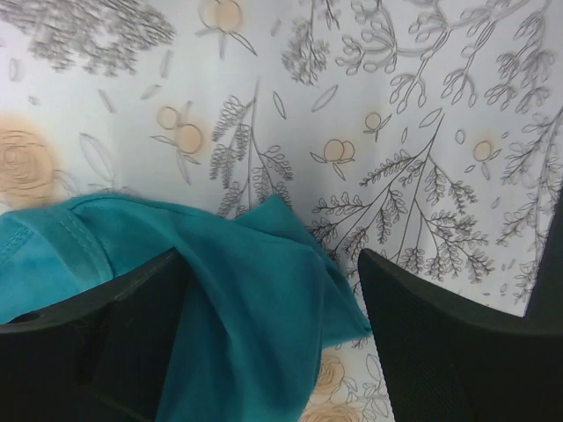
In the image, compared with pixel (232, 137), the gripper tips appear lower.
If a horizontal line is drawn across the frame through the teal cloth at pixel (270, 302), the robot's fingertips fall above it.
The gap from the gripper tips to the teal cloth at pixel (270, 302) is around 2 centimeters.
